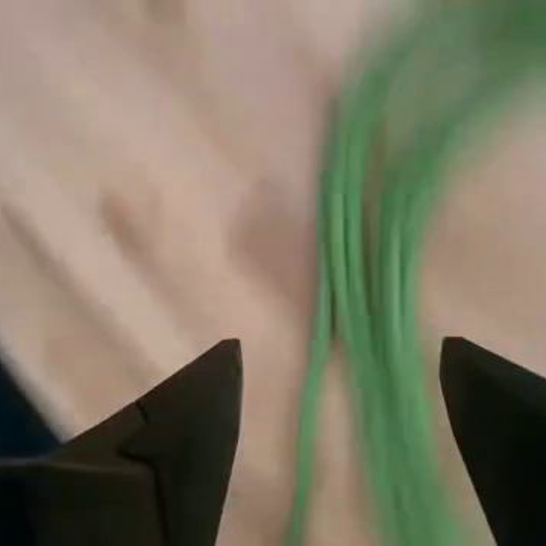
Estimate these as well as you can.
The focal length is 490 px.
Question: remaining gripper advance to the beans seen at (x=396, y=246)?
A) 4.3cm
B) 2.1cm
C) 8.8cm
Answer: C

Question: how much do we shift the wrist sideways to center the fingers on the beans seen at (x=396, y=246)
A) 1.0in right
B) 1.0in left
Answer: A

